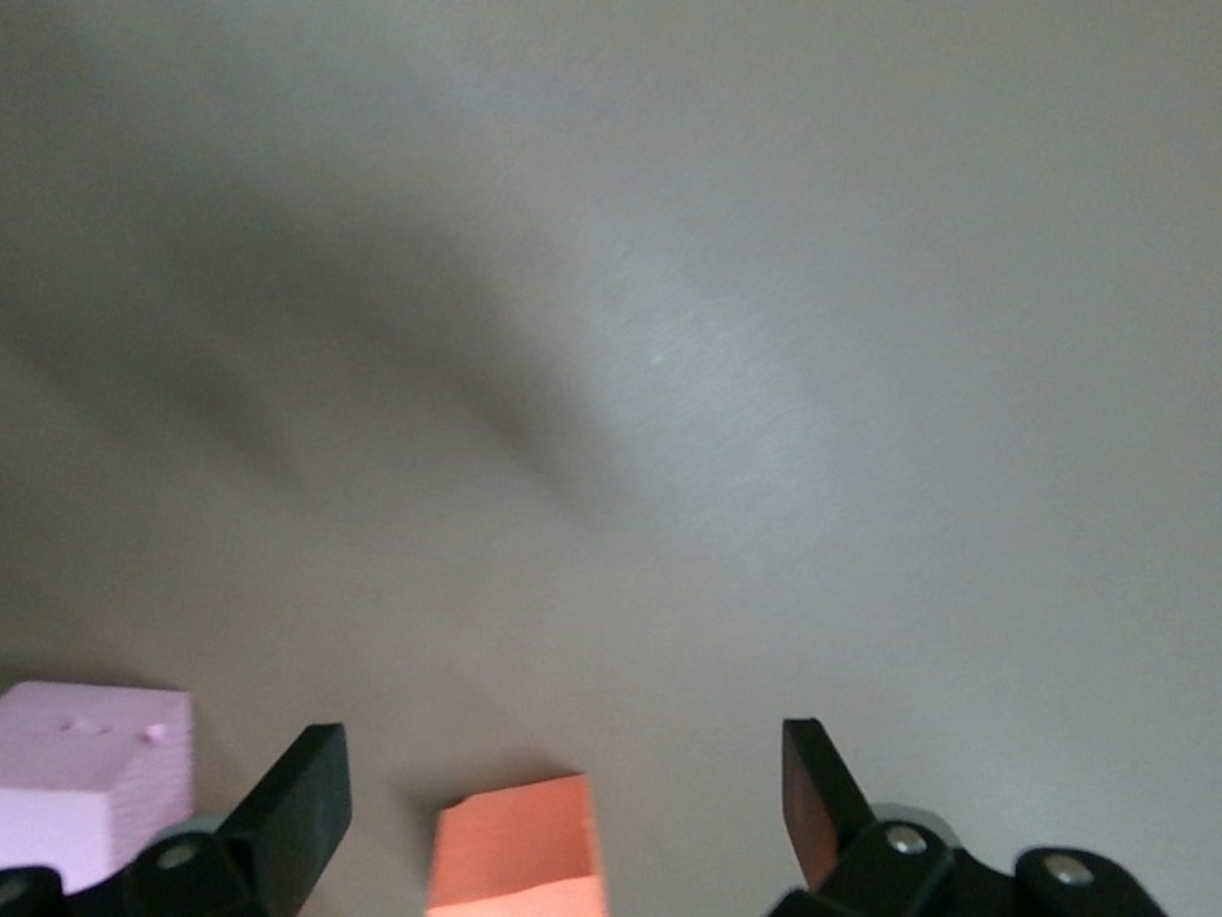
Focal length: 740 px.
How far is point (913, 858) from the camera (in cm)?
10.0
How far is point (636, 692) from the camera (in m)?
0.311
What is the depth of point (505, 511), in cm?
28.6
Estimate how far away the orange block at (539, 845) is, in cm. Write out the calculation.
True span ≈ 6.7 cm
Opposite edges: (434, 845), (598, 845)
Span in the image = 598 - 434 = 164 px
Distance = focal length · true span / span in the image = 740 · 6.7 / 164 = 30.2 cm
